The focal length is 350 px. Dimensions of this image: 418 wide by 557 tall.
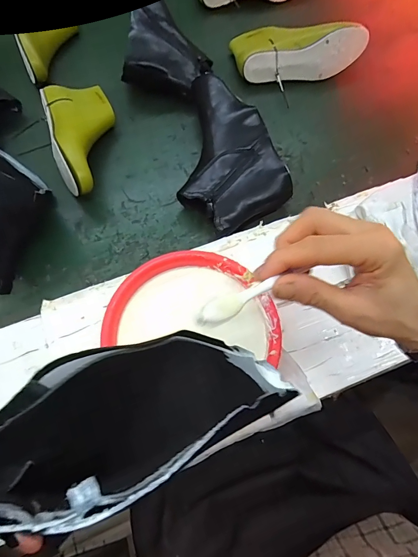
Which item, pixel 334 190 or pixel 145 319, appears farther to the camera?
pixel 334 190

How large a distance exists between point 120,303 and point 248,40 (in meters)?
0.570

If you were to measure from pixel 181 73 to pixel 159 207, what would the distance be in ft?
0.804

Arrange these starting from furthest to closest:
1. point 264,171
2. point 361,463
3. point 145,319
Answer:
point 264,171
point 361,463
point 145,319

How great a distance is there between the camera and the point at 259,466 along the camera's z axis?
1.533ft

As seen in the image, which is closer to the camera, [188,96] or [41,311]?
[41,311]

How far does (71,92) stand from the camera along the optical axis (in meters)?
0.586

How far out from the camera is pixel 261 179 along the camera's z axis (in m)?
0.526

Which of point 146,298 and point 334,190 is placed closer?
point 146,298

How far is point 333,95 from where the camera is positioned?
2.332 ft

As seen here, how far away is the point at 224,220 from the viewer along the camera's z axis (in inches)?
20.40

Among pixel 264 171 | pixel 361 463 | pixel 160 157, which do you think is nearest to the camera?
pixel 361 463

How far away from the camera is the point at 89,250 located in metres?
0.546

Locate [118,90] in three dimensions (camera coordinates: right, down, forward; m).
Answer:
(-0.166, -0.344, 0.649)

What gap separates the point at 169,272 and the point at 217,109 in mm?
315

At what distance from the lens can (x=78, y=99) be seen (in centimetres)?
58.8

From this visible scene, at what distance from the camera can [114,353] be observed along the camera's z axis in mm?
221

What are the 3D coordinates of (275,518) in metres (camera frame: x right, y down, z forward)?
(0.080, 0.288, 0.425)

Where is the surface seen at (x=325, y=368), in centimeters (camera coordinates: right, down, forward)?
(14.8, 11.5, 45.0)

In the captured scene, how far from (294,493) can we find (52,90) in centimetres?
69.3

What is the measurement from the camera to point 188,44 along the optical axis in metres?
0.631

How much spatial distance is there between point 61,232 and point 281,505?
49.3 centimetres
